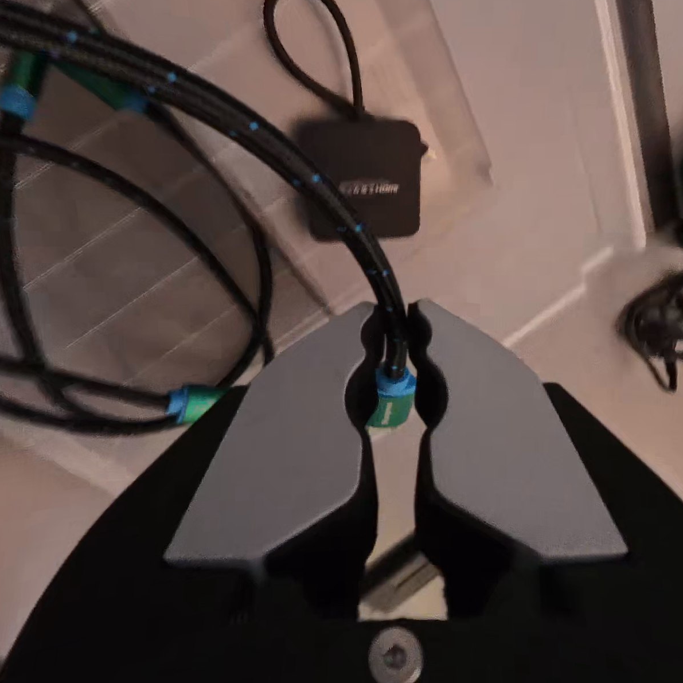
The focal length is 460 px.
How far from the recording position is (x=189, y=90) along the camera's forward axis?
0.092 m

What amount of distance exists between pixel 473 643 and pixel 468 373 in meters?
0.055

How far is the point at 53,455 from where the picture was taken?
24.2cm

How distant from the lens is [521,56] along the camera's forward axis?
0.247m

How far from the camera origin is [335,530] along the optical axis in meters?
0.070

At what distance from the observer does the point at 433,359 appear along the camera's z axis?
101 millimetres

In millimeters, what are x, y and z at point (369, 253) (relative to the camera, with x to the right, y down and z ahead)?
(8, -22, 113)

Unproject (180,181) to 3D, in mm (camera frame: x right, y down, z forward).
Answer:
(-75, -79, 239)

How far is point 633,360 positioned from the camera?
40.7cm

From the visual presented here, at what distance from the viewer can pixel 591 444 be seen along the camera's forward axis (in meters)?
0.076

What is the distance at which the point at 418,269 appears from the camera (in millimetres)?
278

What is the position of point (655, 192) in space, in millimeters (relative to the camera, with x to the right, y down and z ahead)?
(238, -112, 316)

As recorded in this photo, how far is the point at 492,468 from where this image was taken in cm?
7.4
